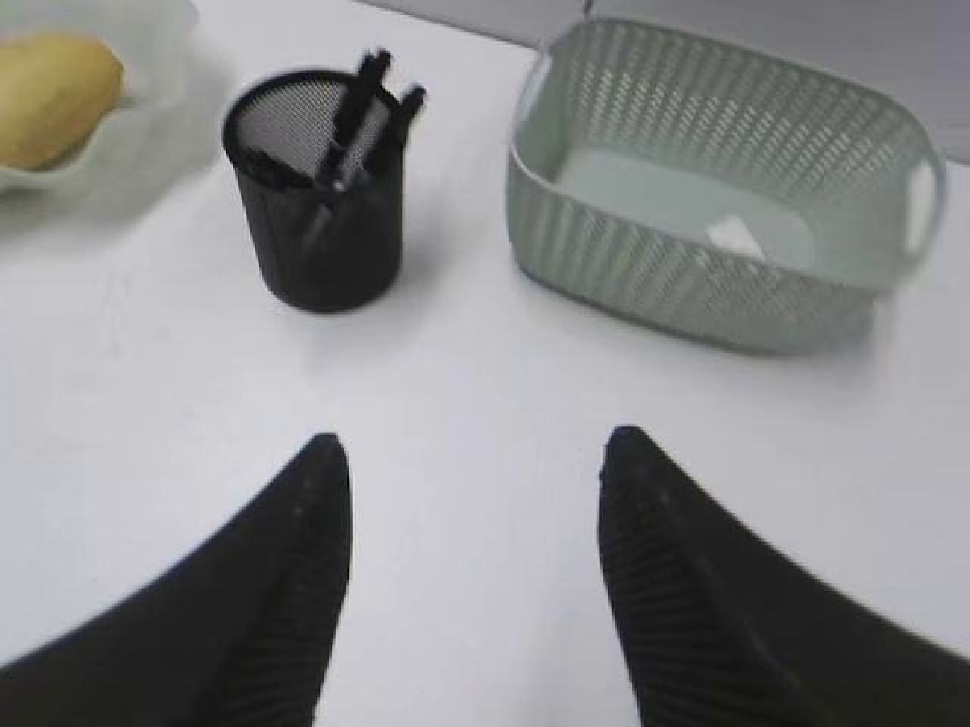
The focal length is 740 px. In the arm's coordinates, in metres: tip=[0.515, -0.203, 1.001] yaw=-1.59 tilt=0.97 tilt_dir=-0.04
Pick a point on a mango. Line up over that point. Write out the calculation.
Mango: at (53, 94)
Spot straight below the gripper: (455, 672)
Error right in the image ≈ -0.209 m
Error up in the image ≈ 0.269 m
Image right, in the arm's axes = (cos(yaw), sin(yaw)) = (cos(-1.59), sin(-1.59)) = (-0.019, -1.000)
Image up, in the arm's axes = (-sin(yaw), cos(yaw)) = (1.000, -0.019)
Move = error right · image right + error up · image up = -0.209 · (-0.019, -1.000) + 0.269 · (1.000, -0.019) = (0.273, 0.204) m
Target = tip + move = (0.515, -0.203) + (0.273, 0.204) = (0.788, 0.001) m
Distance to move = √(0.273² + 0.204²) = 0.341 m
Lined up to begin with (within 0.02 m)? 0.341 ≥ 0.02, so no
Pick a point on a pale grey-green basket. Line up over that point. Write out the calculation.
Pale grey-green basket: at (713, 290)
Spot straight below the gripper: (455, 672)
Error right in the image ≈ 0.116 m
Error up in the image ≈ 0.152 m
Image right, in the arm's axes = (cos(yaw), sin(yaw)) = (cos(-1.59), sin(-1.59)) = (-0.019, -1.000)
Image up, in the arm's axes = (-sin(yaw), cos(yaw)) = (1.000, -0.019)
Move = error right · image right + error up · image up = 0.116 · (-0.019, -1.000) + 0.152 · (1.000, -0.019) = (0.150, -0.119) m
Target = tip + move = (0.515, -0.203) + (0.150, -0.119) = (0.665, -0.322) m
Distance to move = √(0.150² + (-0.119)²) = 0.191 m
Lined up to begin with (within 0.02 m)? 0.191 ≥ 0.02, so no
